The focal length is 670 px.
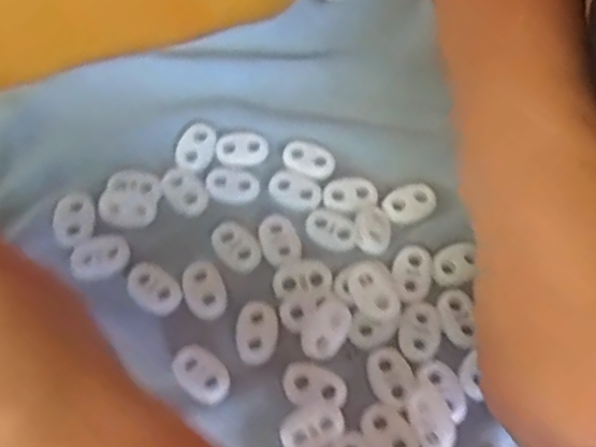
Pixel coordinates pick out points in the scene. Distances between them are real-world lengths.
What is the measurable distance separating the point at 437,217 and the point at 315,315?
66 millimetres

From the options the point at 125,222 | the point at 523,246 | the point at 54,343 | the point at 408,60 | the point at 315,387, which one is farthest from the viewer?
the point at 408,60

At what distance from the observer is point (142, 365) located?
0.248 meters

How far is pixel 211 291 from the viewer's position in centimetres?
25.7

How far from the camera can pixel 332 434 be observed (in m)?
0.231

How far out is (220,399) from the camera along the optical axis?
0.785 ft

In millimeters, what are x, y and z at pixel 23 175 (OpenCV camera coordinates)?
(-114, -20, 281)

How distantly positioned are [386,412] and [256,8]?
0.277 metres

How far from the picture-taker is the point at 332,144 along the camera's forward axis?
0.288m

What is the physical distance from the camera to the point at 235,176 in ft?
0.915

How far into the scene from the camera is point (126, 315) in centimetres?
25.5

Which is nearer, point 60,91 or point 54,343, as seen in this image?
point 54,343

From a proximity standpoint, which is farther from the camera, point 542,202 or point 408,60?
point 408,60

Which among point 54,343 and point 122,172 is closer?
point 54,343

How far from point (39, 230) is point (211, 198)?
2.70 inches

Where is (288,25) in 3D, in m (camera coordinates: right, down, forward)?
(-0.004, -0.091, 0.309)

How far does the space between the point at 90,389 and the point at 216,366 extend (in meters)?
0.091

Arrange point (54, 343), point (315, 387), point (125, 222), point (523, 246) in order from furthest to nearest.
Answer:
1. point (125, 222)
2. point (315, 387)
3. point (523, 246)
4. point (54, 343)

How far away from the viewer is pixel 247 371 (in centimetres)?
24.4

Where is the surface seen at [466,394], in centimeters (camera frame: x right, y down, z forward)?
(6.0, 6.1, 23.9)

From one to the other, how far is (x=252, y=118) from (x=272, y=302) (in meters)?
0.084

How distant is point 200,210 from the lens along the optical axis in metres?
0.273

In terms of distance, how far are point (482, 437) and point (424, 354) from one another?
35 millimetres
